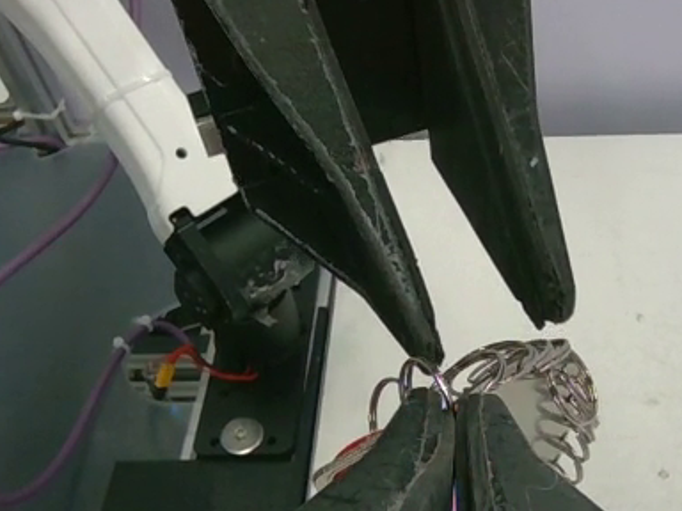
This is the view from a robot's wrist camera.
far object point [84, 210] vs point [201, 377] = Point [84, 210]
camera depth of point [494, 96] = 15.3 centimeters
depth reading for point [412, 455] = 10.5 centimeters
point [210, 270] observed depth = 48.5 centimeters
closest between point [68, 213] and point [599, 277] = Point [599, 277]
